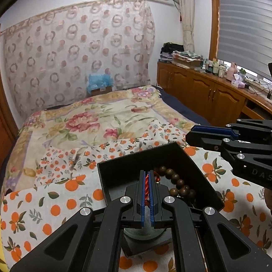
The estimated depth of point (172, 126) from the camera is 79.4 centimeters.
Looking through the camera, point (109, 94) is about 119.4 centimeters away.
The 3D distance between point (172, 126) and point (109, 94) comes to 71.9 centimeters.
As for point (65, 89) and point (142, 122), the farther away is point (65, 89).
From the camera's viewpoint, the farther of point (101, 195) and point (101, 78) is point (101, 78).
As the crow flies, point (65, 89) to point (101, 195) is 186.6 centimeters.
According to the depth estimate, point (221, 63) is 130.5 centimeters from the camera.
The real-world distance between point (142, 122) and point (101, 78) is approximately 125.5 centimeters.
